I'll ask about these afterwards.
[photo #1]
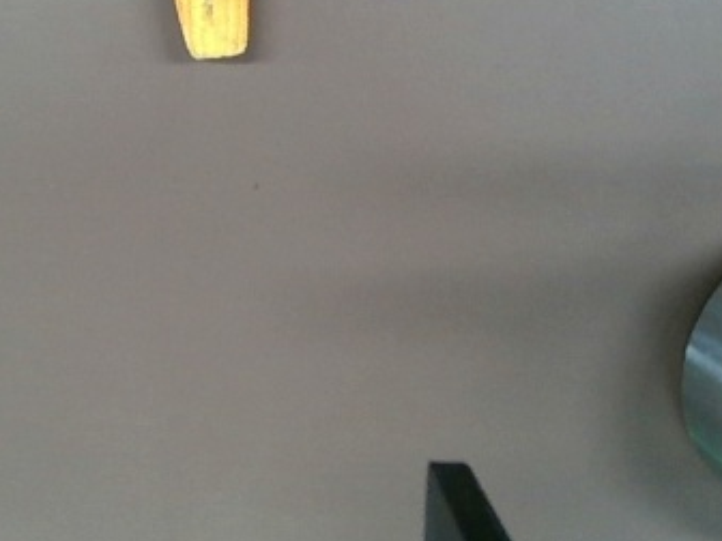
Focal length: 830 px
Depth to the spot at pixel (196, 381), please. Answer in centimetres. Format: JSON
{"answer_cm": 58.0}
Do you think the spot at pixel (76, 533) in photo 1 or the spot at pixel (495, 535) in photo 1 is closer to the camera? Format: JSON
{"answer": "spot at pixel (495, 535) in photo 1"}
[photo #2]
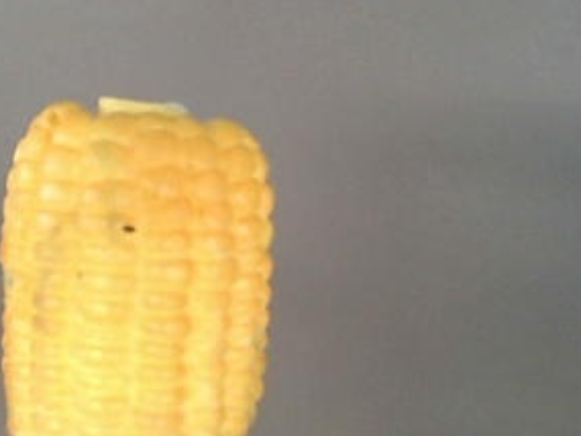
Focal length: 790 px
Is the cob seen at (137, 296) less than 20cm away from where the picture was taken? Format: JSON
{"answer": true}
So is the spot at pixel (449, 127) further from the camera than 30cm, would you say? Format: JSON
{"answer": true}
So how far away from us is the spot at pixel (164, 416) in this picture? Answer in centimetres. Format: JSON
{"answer_cm": 12.1}
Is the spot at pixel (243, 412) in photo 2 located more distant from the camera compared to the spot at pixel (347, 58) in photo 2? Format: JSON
{"answer": false}
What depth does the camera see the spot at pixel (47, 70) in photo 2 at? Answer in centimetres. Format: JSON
{"answer_cm": 40.3}
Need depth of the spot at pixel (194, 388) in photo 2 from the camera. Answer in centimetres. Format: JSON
{"answer_cm": 12.3}
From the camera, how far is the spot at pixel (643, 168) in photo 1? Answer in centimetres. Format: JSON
{"answer_cm": 57.9}
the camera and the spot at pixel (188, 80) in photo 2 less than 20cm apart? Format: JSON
{"answer": false}
